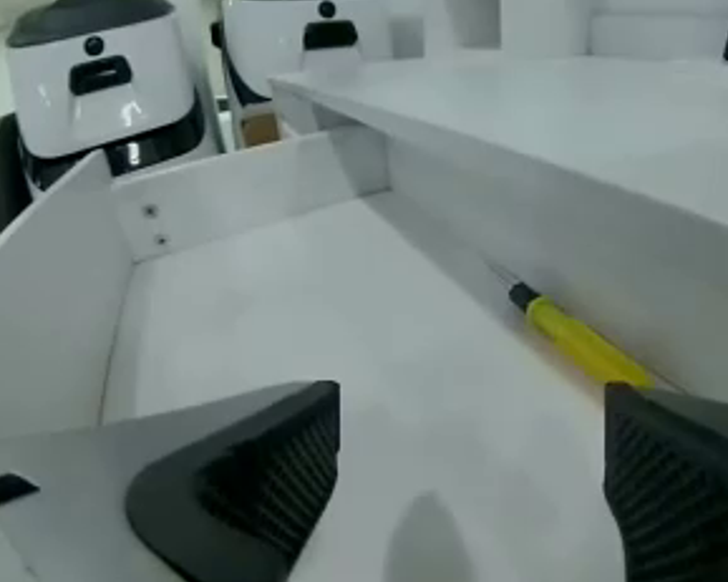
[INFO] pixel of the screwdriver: (585, 341)
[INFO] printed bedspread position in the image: Not found.
